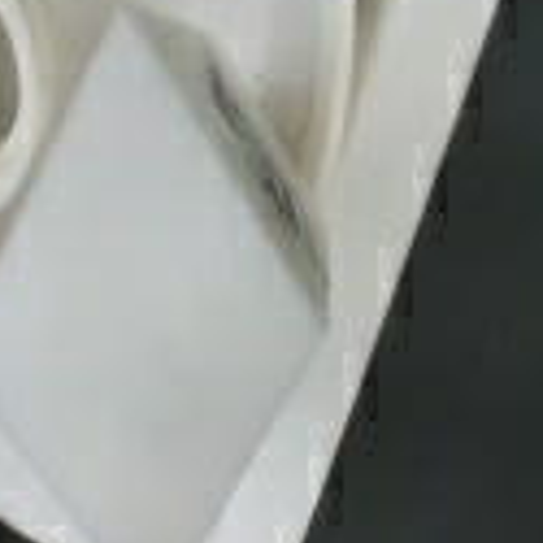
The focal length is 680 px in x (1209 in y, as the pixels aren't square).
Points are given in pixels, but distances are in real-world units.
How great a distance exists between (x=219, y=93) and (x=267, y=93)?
0.06 metres

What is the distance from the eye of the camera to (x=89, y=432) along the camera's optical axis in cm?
9.4

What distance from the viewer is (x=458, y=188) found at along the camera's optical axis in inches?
7.61

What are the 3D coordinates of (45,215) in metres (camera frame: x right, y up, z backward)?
(-0.029, 0.004, -0.088)

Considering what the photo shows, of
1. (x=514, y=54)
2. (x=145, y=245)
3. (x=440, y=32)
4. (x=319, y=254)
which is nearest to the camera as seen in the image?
(x=145, y=245)

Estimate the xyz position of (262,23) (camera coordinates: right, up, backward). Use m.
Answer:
(-0.002, 0.034, -0.172)

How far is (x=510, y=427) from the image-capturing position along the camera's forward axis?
0.21 meters

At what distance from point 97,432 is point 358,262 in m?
0.08

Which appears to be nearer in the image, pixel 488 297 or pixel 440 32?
pixel 440 32

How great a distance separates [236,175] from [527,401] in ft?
0.48

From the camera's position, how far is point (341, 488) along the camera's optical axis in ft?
0.68

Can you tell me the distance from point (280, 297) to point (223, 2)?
0.09m

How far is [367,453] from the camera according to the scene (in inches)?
8.07

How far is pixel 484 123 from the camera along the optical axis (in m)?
0.19

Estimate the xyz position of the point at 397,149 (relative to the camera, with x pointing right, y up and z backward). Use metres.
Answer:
(0.029, 0.015, -0.158)

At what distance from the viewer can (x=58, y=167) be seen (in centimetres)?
8.7

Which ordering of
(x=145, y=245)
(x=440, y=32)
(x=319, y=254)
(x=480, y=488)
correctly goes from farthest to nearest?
(x=480, y=488)
(x=440, y=32)
(x=319, y=254)
(x=145, y=245)

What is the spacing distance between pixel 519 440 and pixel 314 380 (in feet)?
0.26

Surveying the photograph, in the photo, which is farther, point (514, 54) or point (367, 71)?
point (514, 54)

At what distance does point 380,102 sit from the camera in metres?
0.16

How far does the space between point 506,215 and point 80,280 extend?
0.14 meters

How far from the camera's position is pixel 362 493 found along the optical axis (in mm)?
207

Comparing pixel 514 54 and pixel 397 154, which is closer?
pixel 397 154
